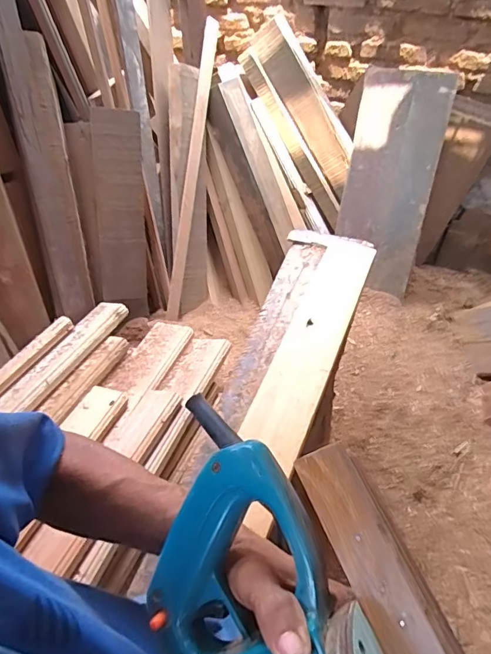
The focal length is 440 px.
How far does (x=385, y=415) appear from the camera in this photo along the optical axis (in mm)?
1303

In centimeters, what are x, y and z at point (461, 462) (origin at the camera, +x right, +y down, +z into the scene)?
(61.0, 38.3, 125.2)

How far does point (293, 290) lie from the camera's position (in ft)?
3.115

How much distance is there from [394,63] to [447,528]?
136.1 centimetres

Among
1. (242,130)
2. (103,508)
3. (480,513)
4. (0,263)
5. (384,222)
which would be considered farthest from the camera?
(384,222)

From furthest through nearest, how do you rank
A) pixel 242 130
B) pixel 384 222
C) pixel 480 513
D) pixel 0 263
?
pixel 384 222 > pixel 242 130 > pixel 480 513 > pixel 0 263

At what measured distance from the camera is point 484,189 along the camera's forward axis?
1508 mm

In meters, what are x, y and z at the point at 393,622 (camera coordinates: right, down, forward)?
(0.088, 0.175, 0.263)

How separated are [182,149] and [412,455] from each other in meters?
1.069

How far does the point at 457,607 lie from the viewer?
3.460ft

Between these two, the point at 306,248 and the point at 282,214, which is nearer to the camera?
the point at 306,248

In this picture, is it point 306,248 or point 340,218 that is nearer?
point 306,248

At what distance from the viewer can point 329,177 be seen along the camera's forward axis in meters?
1.551

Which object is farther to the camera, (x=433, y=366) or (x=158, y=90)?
(x=433, y=366)

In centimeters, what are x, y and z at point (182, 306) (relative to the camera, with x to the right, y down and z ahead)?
(-18.6, -6.1, 130.9)

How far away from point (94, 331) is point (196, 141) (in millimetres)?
617

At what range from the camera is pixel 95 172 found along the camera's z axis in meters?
1.036

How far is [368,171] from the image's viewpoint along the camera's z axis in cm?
143.0

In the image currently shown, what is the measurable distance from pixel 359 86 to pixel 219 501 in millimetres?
1508

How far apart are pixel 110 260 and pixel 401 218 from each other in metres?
0.927

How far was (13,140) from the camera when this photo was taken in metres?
0.930

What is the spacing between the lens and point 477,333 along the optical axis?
1.444 metres

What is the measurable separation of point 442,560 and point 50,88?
4.727 feet
